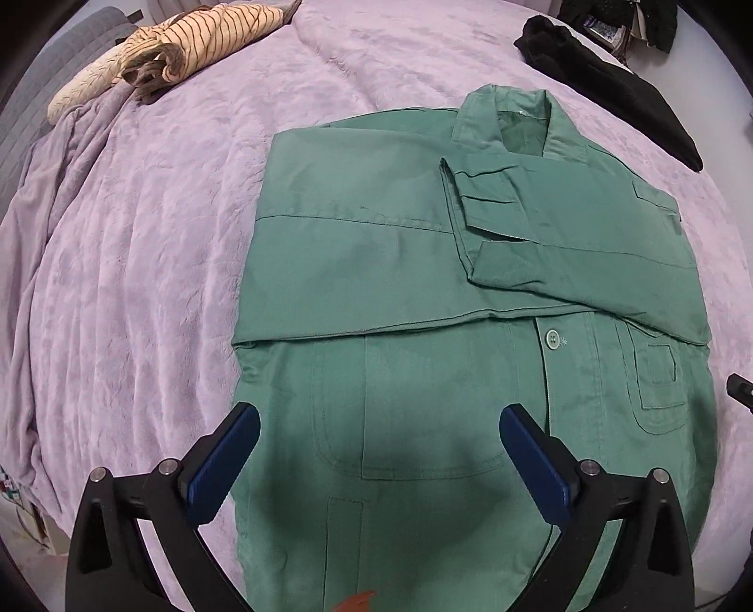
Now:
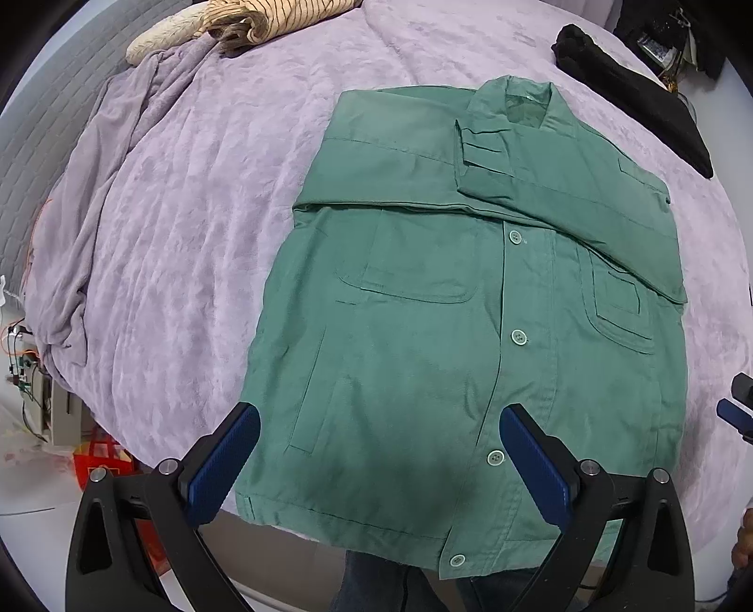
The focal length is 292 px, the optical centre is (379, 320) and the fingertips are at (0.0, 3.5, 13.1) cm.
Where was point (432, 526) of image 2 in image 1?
out of view
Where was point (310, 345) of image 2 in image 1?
[314, 551]
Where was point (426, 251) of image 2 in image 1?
[444, 396]
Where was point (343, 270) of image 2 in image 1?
[331, 451]
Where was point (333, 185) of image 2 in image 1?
[286, 307]
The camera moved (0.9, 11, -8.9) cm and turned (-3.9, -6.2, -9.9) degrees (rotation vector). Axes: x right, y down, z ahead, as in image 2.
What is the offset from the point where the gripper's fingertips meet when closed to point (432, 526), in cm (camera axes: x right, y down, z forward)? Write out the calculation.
Match in image 1: out of view, so can't triangulate
Depth ≈ 20.2 cm
Right of the camera ≈ 4.6 cm
Down from the camera ≈ 17.7 cm
Offset = (right, down, depth) − fingertips = (4.6, 17.7, 20.2) − (0.0, 3.5, 13.1) = (4.6, 14.2, 7.1) cm
Between the fingers? no
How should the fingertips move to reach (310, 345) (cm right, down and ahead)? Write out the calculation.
Match in image 1: (314, 551)
Lens distortion: too large to triangulate
Depth ≈ 24.6 cm
Right of the camera = (x − centre x) × depth ÷ focal length = (310 − 379) × 24.6 ÷ 292 = -5.8 cm
Down from the camera = (y − centre y) × depth ÷ focal length = (345 − 320) × 24.6 ÷ 292 = 2.1 cm
Offset = (right, down, depth) − fingertips = (-5.8, 2.1, 24.6) − (0.0, 3.5, 13.1) = (-5.8, -1.4, 11.5) cm
Between the fingers? no
